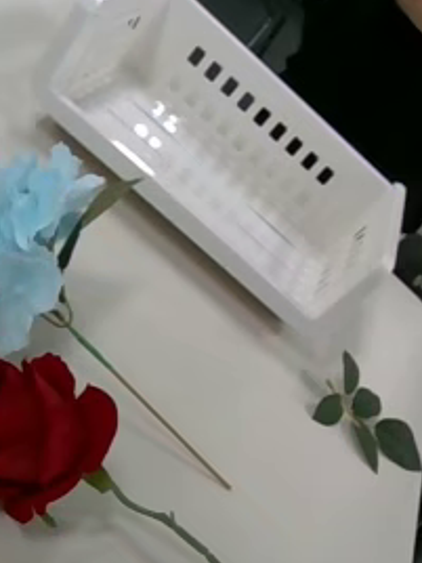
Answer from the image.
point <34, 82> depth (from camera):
76.0 cm.
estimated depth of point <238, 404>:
67.8 cm.
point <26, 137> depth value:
75.1 cm.
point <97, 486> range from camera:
48.0 cm.
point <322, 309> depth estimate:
78.4 cm.
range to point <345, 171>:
98.0 cm.
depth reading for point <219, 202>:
90.2 cm.
